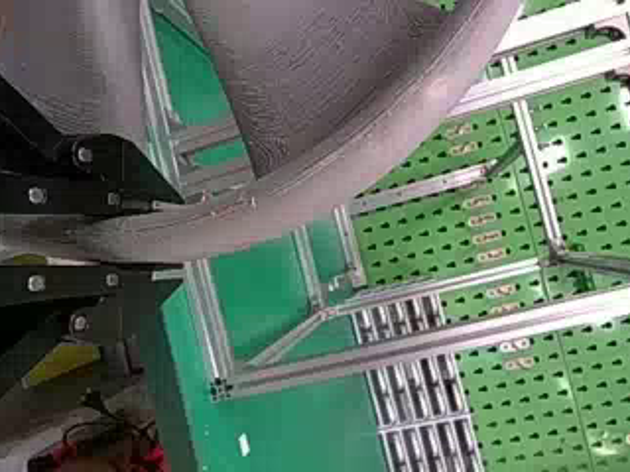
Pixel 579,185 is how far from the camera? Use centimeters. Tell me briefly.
Pixel 579,185 sits 105.4 centimeters from the camera.
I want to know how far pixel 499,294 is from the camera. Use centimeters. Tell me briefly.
The distance from the camera to pixel 499,294 is 109.9 centimeters.
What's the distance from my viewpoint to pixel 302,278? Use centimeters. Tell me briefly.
Measured from the camera, pixel 302,278 is 76.9 centimeters away.
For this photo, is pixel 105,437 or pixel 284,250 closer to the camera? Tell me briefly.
Comparing how far pixel 105,437 and pixel 284,250 are from the camera, the nearer is pixel 284,250.
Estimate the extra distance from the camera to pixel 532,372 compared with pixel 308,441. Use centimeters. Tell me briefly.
How much farther pixel 532,372 is than pixel 308,441 from the camera: 48.8 centimeters.
